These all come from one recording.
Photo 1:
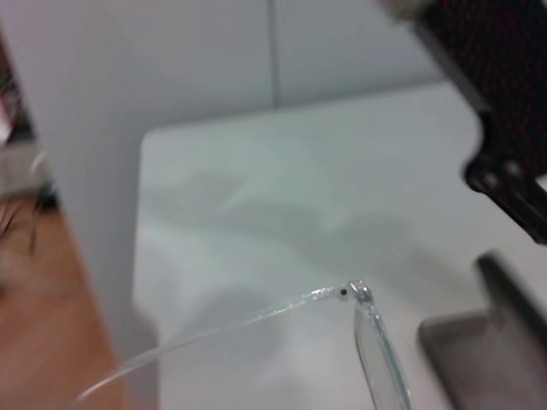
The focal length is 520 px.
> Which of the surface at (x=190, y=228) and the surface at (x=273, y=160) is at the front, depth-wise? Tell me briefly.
The surface at (x=190, y=228) is nearer.
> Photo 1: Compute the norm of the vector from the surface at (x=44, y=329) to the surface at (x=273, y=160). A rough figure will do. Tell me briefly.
roughly 114 cm
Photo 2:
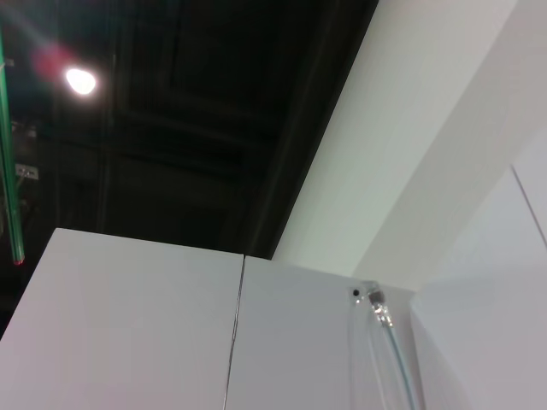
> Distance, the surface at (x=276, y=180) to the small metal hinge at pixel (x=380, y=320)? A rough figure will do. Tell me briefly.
265 cm
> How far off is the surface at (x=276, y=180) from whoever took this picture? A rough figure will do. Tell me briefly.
Roughly 364 cm from the viewpoint.
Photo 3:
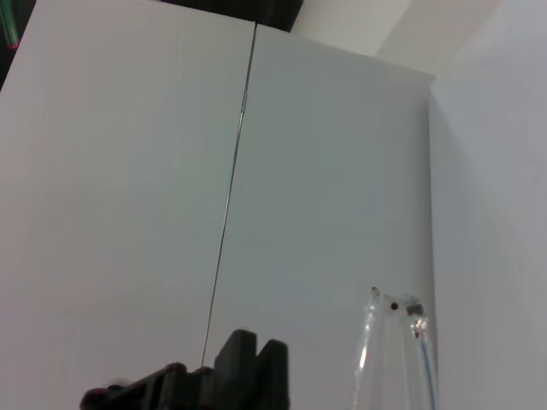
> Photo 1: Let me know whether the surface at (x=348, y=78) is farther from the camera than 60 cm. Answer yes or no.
Yes
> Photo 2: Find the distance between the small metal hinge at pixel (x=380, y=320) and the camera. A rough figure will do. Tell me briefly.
Depth: 103 cm.
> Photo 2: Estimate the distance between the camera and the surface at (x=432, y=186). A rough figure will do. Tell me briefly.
The depth is 149 cm.
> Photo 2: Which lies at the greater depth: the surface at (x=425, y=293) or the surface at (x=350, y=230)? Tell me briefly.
The surface at (x=350, y=230) is the more distant one.
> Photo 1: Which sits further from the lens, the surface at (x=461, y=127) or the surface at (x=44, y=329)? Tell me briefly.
My answer is the surface at (x=44, y=329).
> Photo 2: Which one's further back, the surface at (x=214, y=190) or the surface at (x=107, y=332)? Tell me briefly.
The surface at (x=214, y=190) sits farther back.
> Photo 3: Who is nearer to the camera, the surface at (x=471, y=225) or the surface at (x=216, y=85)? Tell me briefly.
The surface at (x=471, y=225) is nearer.
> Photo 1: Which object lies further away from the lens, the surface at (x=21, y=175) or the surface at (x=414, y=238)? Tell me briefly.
The surface at (x=21, y=175).
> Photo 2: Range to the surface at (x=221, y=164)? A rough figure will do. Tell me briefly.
Depth: 378 cm.
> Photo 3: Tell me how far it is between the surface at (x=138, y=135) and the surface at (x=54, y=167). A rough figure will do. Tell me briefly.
roughly 14 cm
